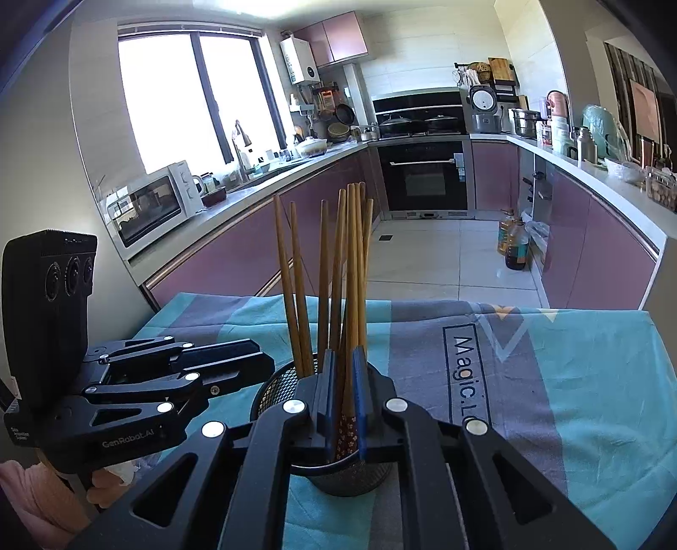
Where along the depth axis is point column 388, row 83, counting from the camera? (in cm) 193 cm.
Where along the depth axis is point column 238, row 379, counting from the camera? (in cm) 12 cm.
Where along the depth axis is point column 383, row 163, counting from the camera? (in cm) 205 cm.
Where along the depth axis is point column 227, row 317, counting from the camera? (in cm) 38 cm.
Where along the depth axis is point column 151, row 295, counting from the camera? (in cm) 59 cm.
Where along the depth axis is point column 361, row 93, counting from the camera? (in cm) 204 cm.
